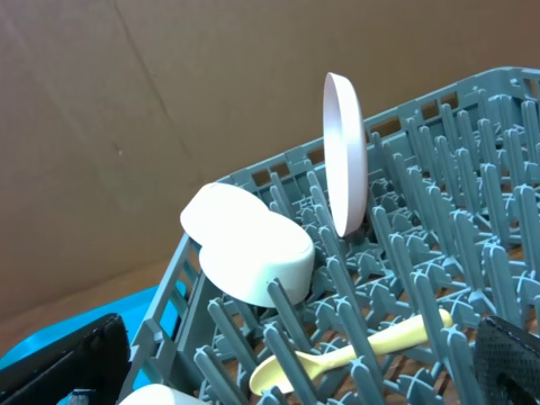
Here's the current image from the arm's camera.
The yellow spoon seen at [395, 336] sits 0.204 meters from the gripper's fingertips.
